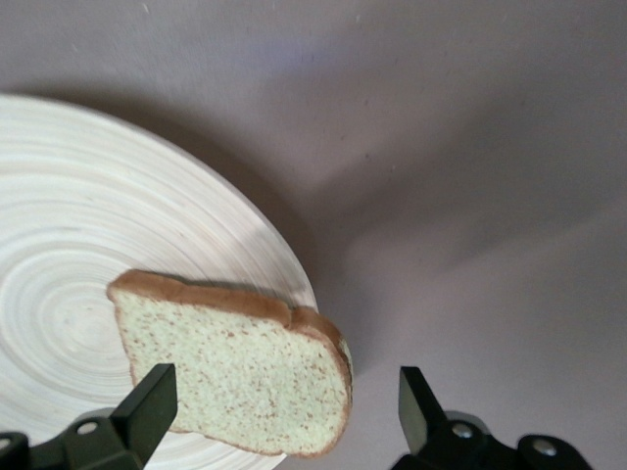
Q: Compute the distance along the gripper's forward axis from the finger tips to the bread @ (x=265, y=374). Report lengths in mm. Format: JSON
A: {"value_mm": 44}
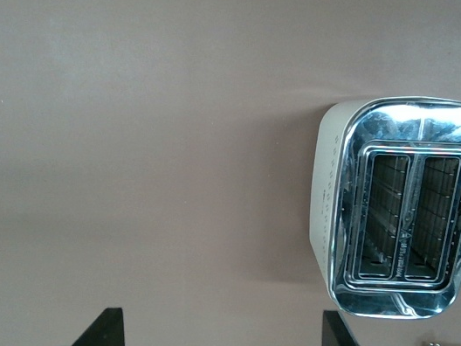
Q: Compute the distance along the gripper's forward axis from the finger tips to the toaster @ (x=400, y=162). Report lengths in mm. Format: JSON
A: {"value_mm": 208}
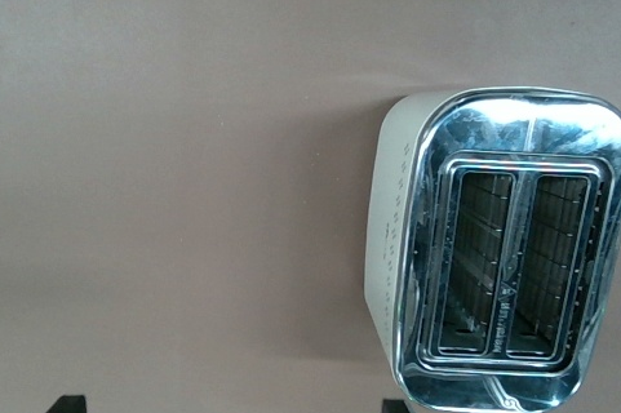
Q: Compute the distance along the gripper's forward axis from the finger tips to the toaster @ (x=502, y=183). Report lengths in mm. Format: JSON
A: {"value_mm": 202}
